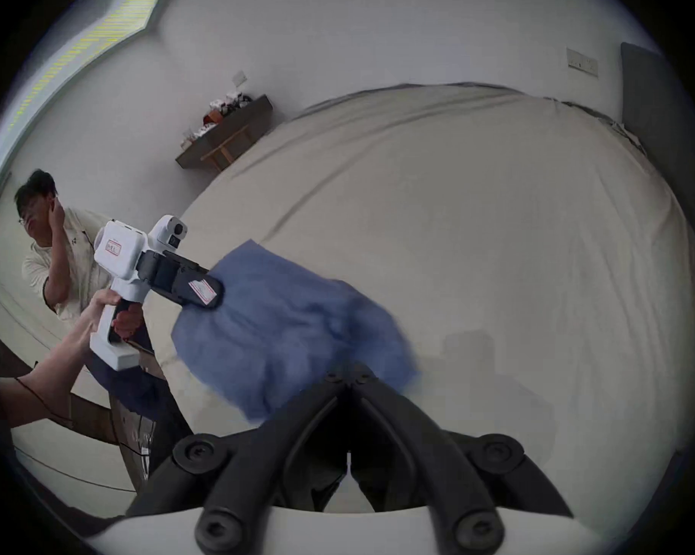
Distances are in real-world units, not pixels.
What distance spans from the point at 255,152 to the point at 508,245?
1.064 meters

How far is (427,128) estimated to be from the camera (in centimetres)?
44.9

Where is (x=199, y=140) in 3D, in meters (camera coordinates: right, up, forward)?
(-1.012, 0.933, 1.048)

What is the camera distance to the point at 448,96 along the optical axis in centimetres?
58.1

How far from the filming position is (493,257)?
0.222 metres

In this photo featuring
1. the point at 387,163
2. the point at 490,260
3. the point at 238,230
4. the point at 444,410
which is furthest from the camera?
the point at 238,230

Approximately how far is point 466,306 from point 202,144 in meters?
1.701

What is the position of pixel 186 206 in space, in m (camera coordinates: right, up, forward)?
(-1.633, 0.711, 1.714)

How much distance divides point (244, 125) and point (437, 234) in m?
1.599

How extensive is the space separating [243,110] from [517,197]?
1.687 m

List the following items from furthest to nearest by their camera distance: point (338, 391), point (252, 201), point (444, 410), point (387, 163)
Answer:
1. point (252, 201)
2. point (387, 163)
3. point (444, 410)
4. point (338, 391)

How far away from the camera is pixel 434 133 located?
16.71 inches

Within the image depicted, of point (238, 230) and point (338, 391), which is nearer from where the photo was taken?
point (338, 391)

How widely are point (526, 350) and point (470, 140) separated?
44.5 centimetres

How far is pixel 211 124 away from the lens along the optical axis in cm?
105.3

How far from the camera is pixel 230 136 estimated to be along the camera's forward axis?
1117 mm

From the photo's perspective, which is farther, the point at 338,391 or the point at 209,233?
the point at 209,233

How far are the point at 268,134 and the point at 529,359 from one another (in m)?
1.427

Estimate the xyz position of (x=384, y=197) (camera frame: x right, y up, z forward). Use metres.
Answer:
(0.061, 0.133, 0.342)

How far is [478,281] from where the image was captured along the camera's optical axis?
21.5cm

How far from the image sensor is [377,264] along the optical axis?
0.275 metres

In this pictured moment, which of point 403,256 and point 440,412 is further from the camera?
point 403,256

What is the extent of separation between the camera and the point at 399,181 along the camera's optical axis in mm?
356
